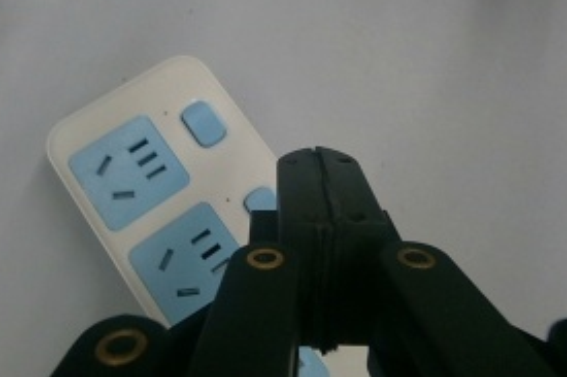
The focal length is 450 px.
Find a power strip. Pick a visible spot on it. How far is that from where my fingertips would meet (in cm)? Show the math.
Where the fingertips would meet: at (310, 186), depth ≈ 11.4 cm
Power strip: at (161, 157), depth ≈ 17.0 cm
Forward = object depth − fingertip depth = 17.0 − 11.4 = 5.6 cm
Right of the fingertips ≈ -5.1 cm
Down from the fingertips ≈ -0.7 cm
Straight-line distance = √(forward² + right² + down²) = √(5.6² + (-5.1)² + (-0.7)²) = 7.6 cm
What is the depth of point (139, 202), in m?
0.16
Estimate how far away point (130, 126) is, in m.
0.17
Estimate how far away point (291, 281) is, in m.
0.06
